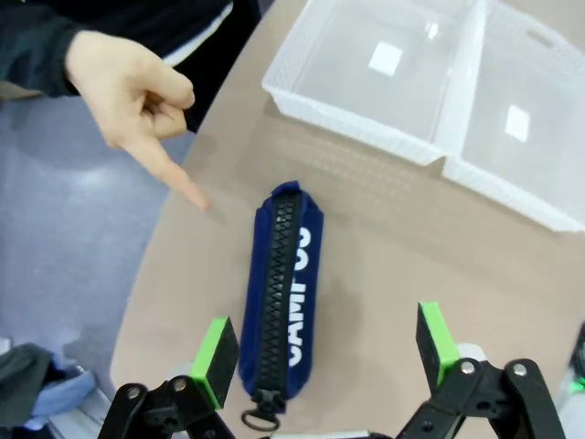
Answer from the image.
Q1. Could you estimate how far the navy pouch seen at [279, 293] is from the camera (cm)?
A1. 27.5 centimetres.

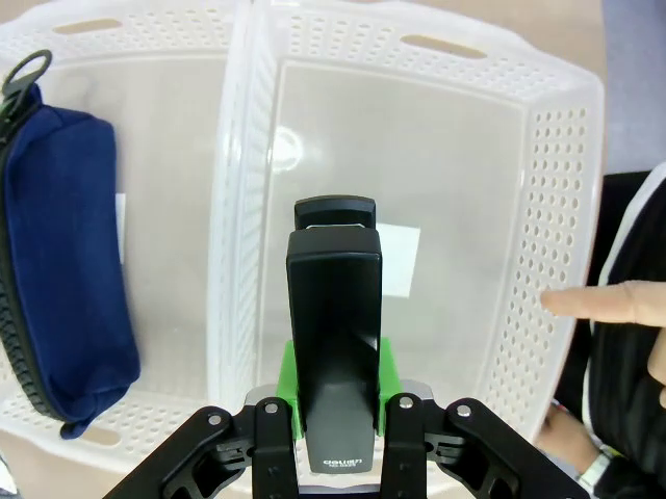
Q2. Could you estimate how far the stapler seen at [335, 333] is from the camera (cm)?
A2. 10.7 centimetres.

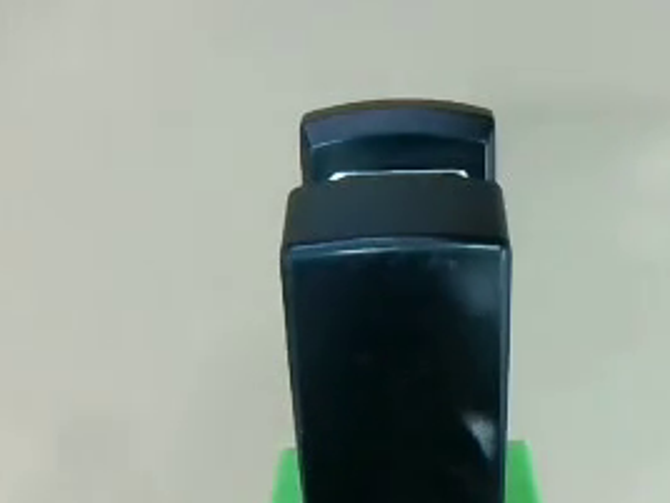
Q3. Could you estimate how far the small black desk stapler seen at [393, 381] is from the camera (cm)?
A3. 10.4 centimetres.

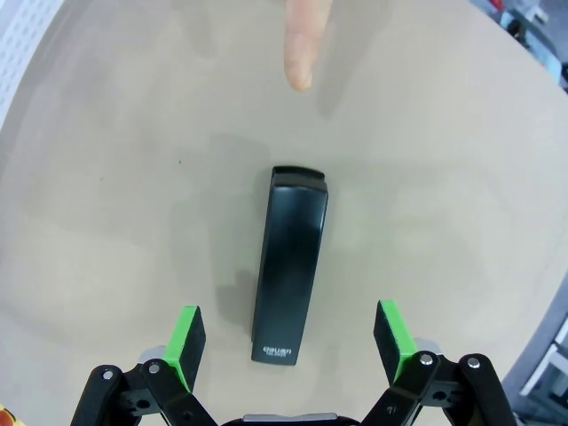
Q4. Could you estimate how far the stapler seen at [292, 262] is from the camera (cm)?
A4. 15.9 centimetres.

